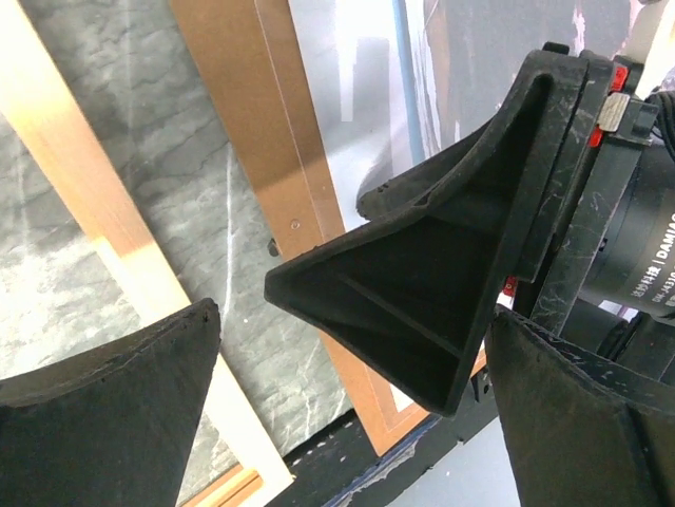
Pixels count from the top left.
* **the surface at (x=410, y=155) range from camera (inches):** 10.0
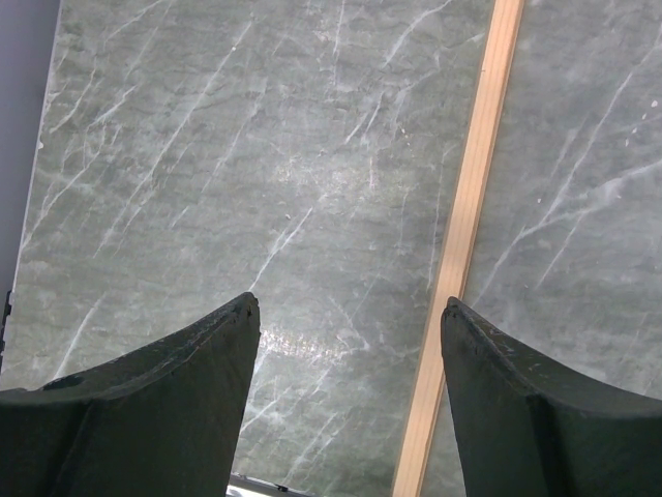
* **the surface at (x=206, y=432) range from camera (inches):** 4.0
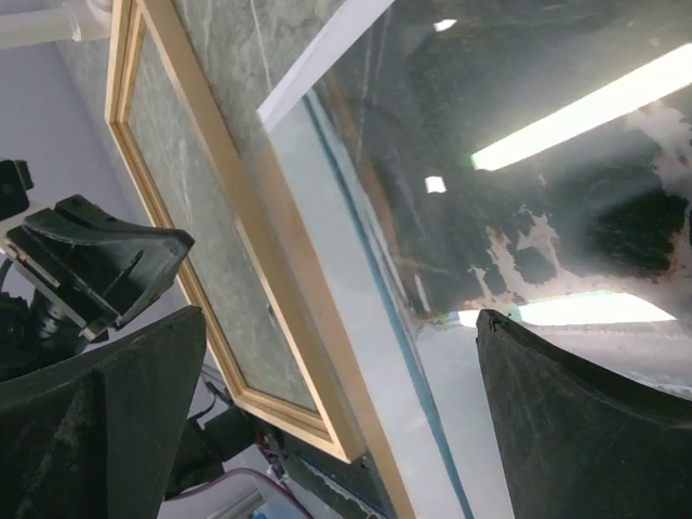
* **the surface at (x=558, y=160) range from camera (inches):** 5.9
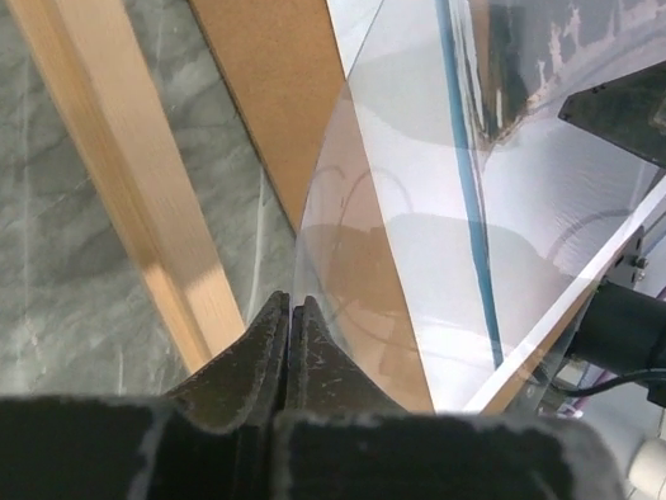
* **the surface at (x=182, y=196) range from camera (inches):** 5.9
